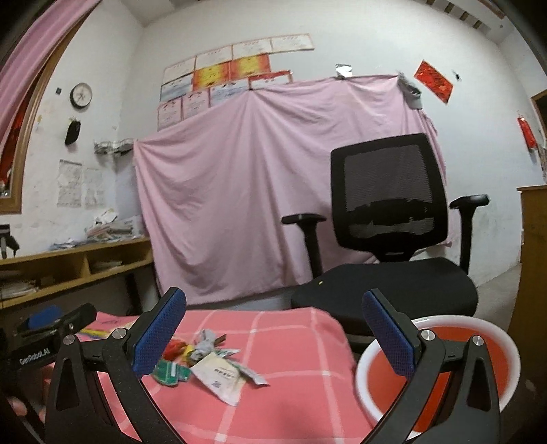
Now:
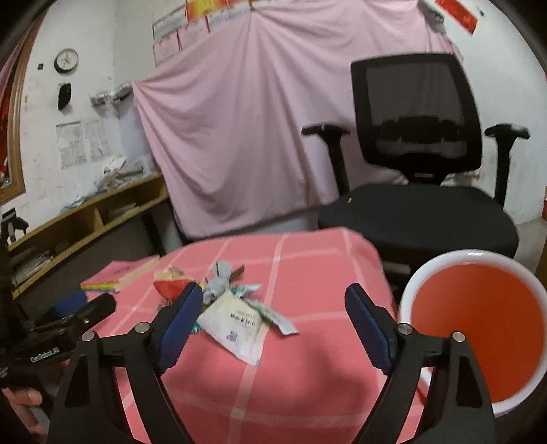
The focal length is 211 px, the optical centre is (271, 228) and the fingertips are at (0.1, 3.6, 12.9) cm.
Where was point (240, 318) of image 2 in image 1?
[222, 372]
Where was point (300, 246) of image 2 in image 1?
[274, 322]
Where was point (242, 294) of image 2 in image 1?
[225, 355]
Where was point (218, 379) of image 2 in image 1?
[205, 414]
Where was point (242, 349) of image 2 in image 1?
[224, 394]
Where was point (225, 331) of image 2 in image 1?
[211, 380]
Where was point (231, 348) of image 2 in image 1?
[216, 392]
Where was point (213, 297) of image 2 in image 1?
[201, 356]
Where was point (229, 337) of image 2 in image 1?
[214, 385]
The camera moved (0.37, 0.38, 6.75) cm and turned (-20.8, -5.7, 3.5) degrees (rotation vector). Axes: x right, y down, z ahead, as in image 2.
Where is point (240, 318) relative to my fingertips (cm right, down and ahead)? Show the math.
In image 1: (222, 372)
Lens distortion: too large to triangulate
Estimated depth ≈ 18.5 cm
Right of the camera ≈ -3.0 cm
Down from the camera ≈ 8.6 cm
From the fingertips = (right, down, depth) - fingertips = (-3.0, 8.6, 18.5) - (0.1, 3.6, 12.9) = (-3.1, 5.0, 5.6) cm
Would the fingertips close on that exact spot? no
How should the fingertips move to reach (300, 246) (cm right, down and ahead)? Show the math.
In image 1: (274, 322)
Lens distortion: small
Without the rotation = (274, 322) rotated by (20.8, 5.7, -3.5) degrees = (297, 239)
Disparity in y = 239 - 246 = -7 px, too small to triangulate
Estimated depth ≈ 30.2 cm
Right of the camera = (x - centre x) · depth / focal length = (300 - 271) · 30.2 / 211 = 4.2 cm
Down from the camera = (y - centre y) · depth / focal length = (246 - 228) · 30.2 / 211 = 2.6 cm
From the fingertips = (right, down, depth) - fingertips = (4.2, 2.6, 30.2) - (0.1, 3.6, 12.9) = (4.1, -1.0, 17.3) cm
Would the fingertips close on that exact spot? no
